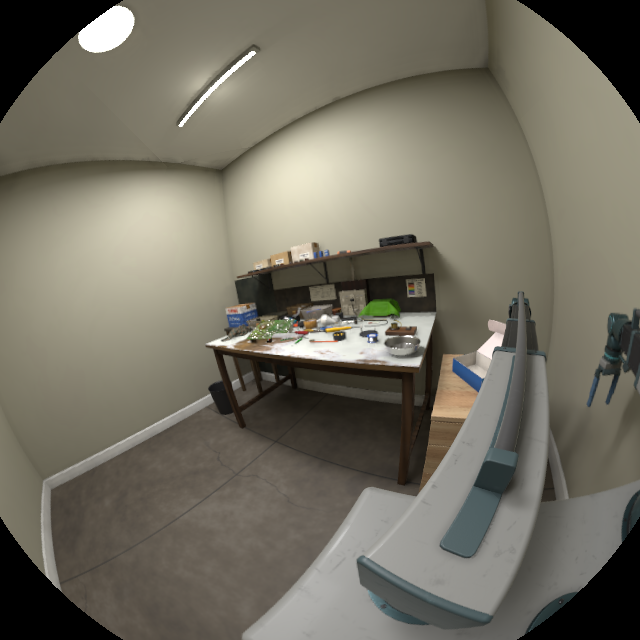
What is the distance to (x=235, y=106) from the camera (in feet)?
3.676

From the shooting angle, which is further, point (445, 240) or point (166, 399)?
point (166, 399)

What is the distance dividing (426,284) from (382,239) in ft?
1.425

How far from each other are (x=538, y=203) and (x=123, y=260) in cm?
309.0

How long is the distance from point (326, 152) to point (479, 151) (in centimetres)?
114.7

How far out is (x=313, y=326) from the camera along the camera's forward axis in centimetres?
148.6

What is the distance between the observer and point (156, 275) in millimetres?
1654

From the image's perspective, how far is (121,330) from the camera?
137.9 centimetres

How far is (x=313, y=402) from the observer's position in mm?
1951

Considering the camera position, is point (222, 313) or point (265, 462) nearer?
point (265, 462)

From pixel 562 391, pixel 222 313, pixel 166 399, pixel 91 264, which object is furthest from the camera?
pixel 222 313

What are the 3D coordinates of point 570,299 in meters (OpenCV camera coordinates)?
(1.356, -0.111, 0.676)

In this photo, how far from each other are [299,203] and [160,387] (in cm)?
205.5

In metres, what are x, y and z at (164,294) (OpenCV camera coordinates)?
(-1.427, -0.234, 1.732)

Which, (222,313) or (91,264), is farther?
(222,313)

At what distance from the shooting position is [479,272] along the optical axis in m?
1.160

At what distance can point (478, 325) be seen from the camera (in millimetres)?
1241

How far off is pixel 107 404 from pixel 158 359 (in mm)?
661

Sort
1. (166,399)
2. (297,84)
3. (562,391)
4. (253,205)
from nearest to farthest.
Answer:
(562,391)
(297,84)
(166,399)
(253,205)

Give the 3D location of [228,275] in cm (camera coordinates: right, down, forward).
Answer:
(-101.9, -49.6, 235.0)

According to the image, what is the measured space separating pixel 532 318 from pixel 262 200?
7.928 feet

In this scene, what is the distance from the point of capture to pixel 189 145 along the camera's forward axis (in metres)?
1.436

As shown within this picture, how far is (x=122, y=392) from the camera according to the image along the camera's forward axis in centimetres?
133.6
